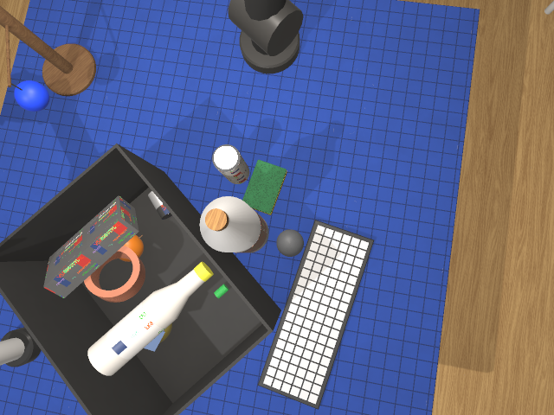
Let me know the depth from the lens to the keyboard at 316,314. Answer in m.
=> The depth is 0.780 m.
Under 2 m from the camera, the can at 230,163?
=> Yes
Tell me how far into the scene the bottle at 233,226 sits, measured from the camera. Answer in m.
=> The camera is 0.547 m from the bottle at 233,226.
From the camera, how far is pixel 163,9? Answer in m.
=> About 0.905 m.
